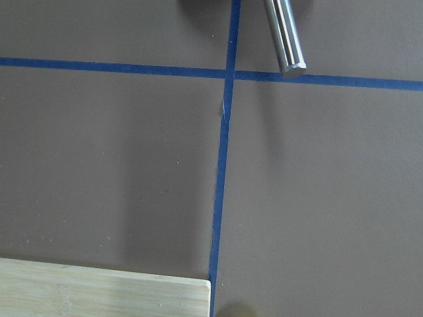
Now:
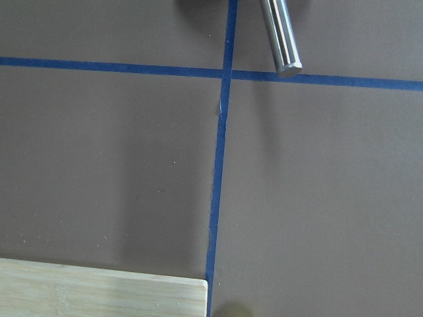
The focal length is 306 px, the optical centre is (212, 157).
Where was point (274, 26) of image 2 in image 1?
[278, 26]
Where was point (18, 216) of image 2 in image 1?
[21, 217]
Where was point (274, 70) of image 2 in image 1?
[278, 71]
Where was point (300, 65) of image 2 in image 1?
[304, 66]
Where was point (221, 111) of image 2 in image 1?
[224, 111]
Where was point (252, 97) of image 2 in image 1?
[256, 97]
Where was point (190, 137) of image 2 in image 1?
[193, 138]
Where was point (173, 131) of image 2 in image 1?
[176, 131]
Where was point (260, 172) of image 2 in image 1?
[263, 173]
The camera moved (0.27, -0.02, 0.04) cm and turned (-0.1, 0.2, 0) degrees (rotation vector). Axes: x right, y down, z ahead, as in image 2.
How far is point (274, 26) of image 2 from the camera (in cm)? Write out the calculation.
Same point in image 1: (278, 26)
Lens distortion: small
Corrected for the turn = (278, 26) rotated by (0.1, -0.2, 0) degrees = (277, 25)
Shift in x = 277 - 274 = 3 px, too small to triangulate
Estimated depth ~ 23.1 cm
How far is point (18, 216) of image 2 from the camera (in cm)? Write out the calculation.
Same point in image 1: (21, 217)
Lens distortion: small
Corrected for the turn = (21, 217) rotated by (0.1, -0.2, 0) degrees = (20, 217)
Shift in x = 20 - 18 = 2 px, too small to triangulate
Estimated depth ~ 37.7 cm
